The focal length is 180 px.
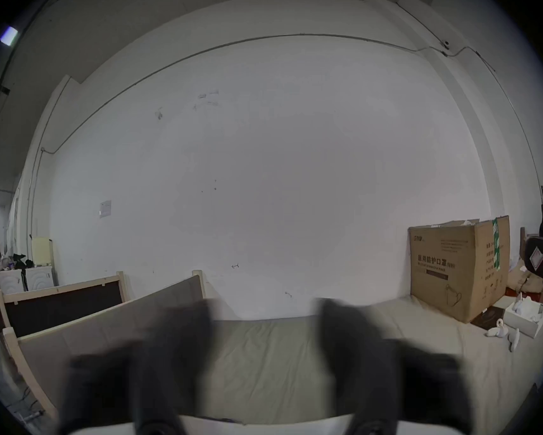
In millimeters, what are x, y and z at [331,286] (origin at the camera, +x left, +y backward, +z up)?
(-404, -1095, -452)

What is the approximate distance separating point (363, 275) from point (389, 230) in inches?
14.37

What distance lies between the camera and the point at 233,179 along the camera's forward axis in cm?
121.9

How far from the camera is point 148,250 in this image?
4.042ft

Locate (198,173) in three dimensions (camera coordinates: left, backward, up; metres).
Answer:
(0.542, -1.250, 0.332)

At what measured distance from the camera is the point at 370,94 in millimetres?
1184

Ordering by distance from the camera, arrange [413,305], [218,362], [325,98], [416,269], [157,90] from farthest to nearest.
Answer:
[157,90] > [325,98] > [416,269] > [413,305] > [218,362]

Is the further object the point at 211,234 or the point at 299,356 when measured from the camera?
the point at 211,234

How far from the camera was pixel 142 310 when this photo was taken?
21.80 inches

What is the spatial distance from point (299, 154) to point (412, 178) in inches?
35.64

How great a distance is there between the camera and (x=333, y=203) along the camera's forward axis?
3.751 feet

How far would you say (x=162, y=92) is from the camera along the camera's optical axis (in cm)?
139.7

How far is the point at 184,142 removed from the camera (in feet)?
4.241

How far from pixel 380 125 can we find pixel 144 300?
1.865m

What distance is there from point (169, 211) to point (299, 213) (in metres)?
0.962

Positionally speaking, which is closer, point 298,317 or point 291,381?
point 291,381

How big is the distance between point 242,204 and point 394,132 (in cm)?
133.6

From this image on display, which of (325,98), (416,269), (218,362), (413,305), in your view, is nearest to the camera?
(218,362)

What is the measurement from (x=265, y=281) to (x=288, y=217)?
446 mm

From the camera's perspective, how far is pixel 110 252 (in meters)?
1.271

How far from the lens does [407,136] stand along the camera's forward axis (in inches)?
44.24

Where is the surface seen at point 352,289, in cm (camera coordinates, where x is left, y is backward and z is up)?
(-55.4, -108.0, -48.1)

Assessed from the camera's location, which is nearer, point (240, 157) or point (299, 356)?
point (299, 356)
